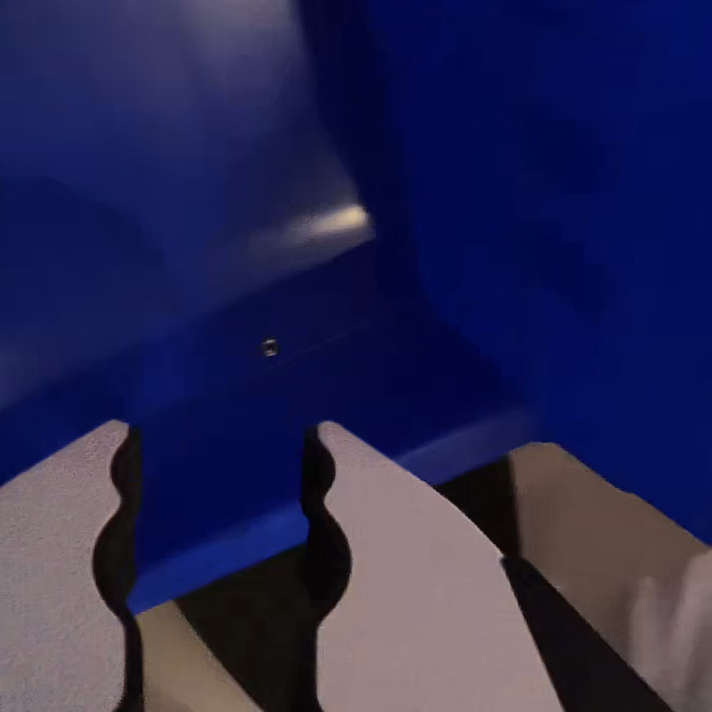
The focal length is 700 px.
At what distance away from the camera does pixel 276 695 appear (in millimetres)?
275

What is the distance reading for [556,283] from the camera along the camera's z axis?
14.5 cm

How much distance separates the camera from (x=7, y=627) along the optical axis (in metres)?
0.071

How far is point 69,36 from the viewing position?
14.1 centimetres

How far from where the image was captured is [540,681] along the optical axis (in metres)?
0.077

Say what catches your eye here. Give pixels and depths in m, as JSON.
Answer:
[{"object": "blue bin", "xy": [567, 1], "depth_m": 0.111}]
